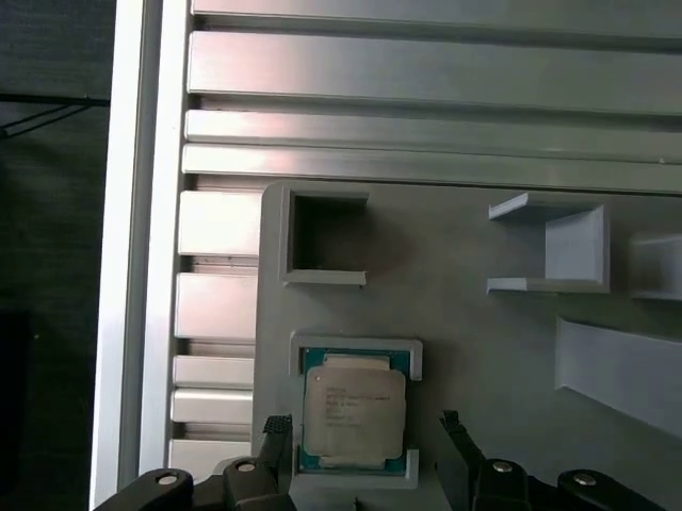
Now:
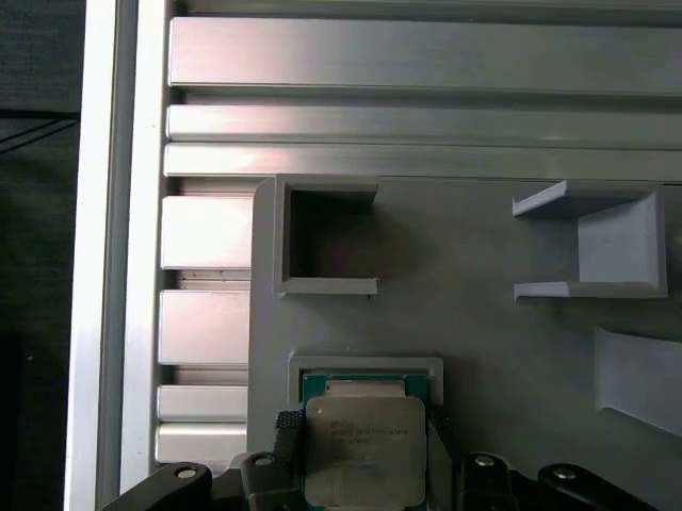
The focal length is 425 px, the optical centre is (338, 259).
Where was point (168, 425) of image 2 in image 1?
[183, 390]
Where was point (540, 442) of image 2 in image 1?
[505, 415]
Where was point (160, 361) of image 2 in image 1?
[176, 335]
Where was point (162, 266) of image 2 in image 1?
[179, 252]
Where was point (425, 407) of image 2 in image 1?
[406, 379]
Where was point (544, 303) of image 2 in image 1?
[513, 295]
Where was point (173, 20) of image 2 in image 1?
[192, 34]
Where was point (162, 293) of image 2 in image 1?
[179, 276]
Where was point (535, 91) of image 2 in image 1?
[514, 106]
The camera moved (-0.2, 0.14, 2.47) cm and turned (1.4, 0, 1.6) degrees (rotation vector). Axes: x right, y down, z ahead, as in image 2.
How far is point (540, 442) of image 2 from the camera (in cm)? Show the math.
Same point in image 1: (505, 415)
Lens distortion: small
Without the rotation = (505, 415) rotated by (-1.4, 0, -1.6) degrees = (511, 422)
Parallax in x = 511 − 540 = -29 px
Pixels from centre = 511 − 338 = 173 px
Depth = (focal length × move right − pixels from centre × move ahead) / parallax = (425 × (-0.2) − 173 × 2.47) / (-29) = (-85 − 427.31) / (-29) = -512.31 / (-29) = 17.7 cm
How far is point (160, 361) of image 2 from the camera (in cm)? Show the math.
Same point in image 1: (176, 335)
Lens distortion: small
Without the rotation = (176, 335) rotated by (-1.4, 0, -1.6) degrees = (178, 350)
Parallax in x = 178 − 160 = 18 px
Pixels from centre = 178 − 338 = -160 px
Depth = (focal length × move right − pixels from centre × move ahead) / parallax = (425 × (-0.2) − (-160) × 2.47) / 18 = (-85 − (-395.2)) / 18 = 310.2 / 18 = 17.2 cm
